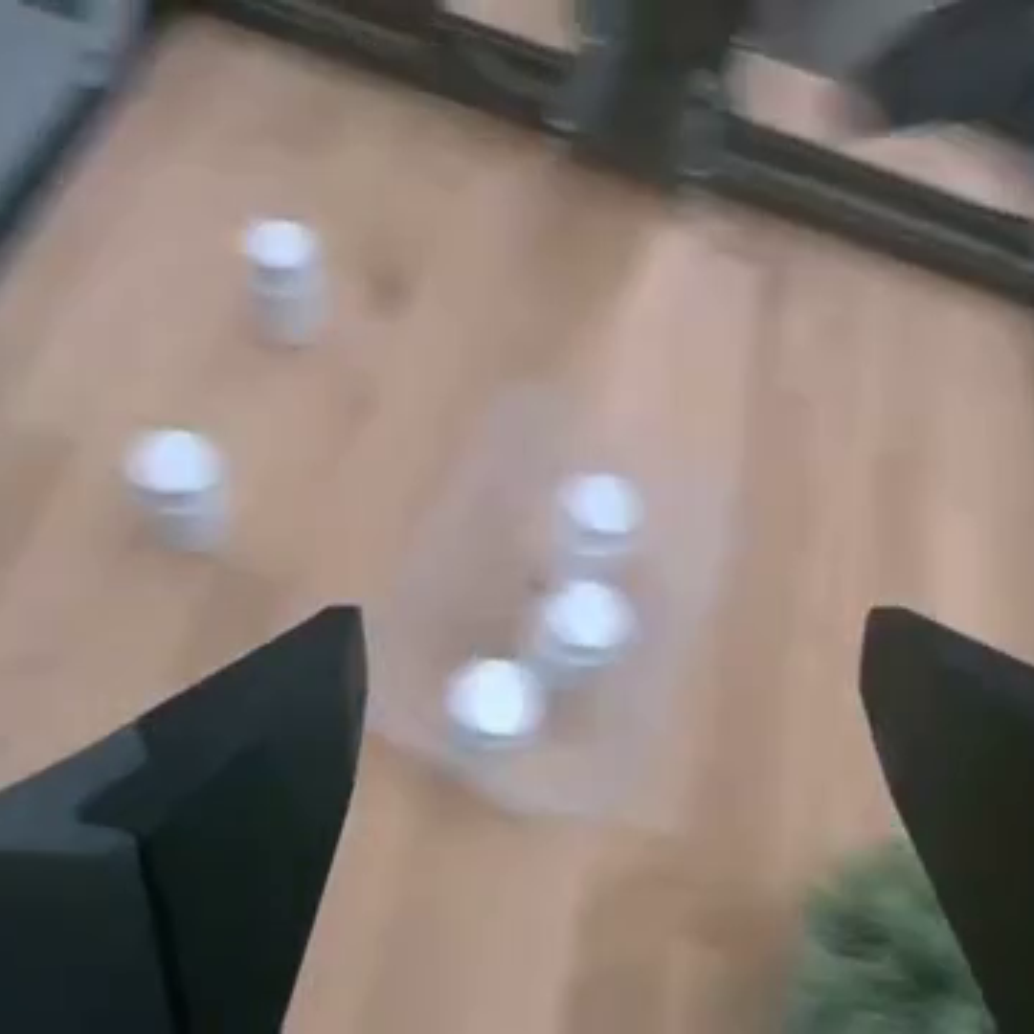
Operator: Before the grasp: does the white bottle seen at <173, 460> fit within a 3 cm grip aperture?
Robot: no
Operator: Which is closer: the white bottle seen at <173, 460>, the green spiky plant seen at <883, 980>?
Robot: the green spiky plant
